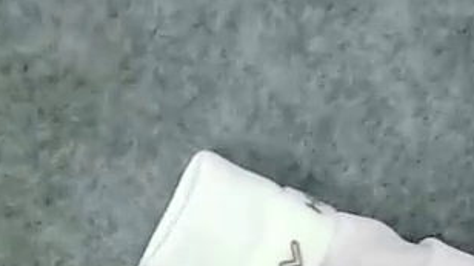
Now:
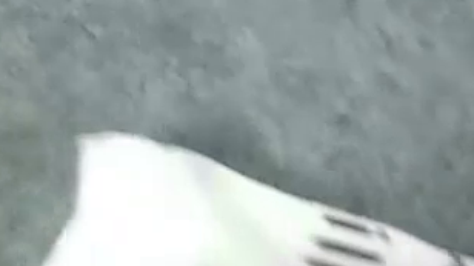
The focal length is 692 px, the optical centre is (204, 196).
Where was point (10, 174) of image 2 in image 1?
[50, 131]
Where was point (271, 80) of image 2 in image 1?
[418, 24]
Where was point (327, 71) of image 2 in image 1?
out of view
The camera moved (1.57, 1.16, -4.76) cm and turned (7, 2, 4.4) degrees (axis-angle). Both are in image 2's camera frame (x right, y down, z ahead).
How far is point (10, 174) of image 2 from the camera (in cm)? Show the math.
Match in image 1: (50, 131)
Lens distortion: small
With the camera's turn undone = (50, 131) rotated by (-7, -2, -4.4) degrees = (24, 228)
Shift in y = 228 - 174 = 54 px
Pixels from centre = 228 - 196 = 32 px
Depth = (focal length × move down - pixels from centre × move ahead) / shift = (692 × 1.16 - 32 × (-4.76)) / 54 = (802.72 - (-152.32)) / 54 = 955.04 / 54 = 17.7 cm
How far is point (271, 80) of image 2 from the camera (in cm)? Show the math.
Match in image 1: (418, 24)
Lens distortion: small
With the camera's turn undone = (418, 24) rotated by (-7, -2, -4.4) degrees = (377, 98)
Shift in x = 377 - 271 = 106 px
Pixels from centre = 377 - 204 = 173 px
Depth = (focal length × move right - pixels from centre × move ahead) / shift = (692 × 1.57 - 173 × (-4.76)) / 106 = (1086.44 - (-823.48)) / 106 = 1909.92 / 106 = 18.0 cm
